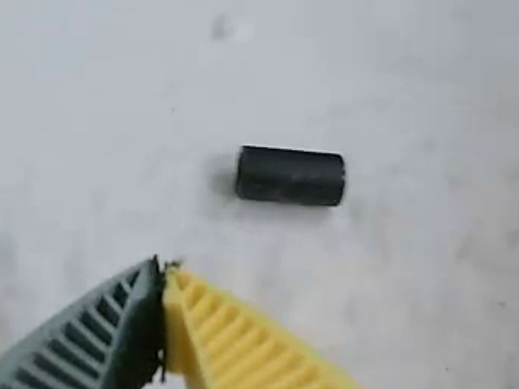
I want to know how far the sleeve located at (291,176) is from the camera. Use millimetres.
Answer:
Roughly 229 millimetres from the viewpoint.
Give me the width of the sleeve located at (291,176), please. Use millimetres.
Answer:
Probably around 19 millimetres.
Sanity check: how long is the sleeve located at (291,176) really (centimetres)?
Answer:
3.7 centimetres end to end.
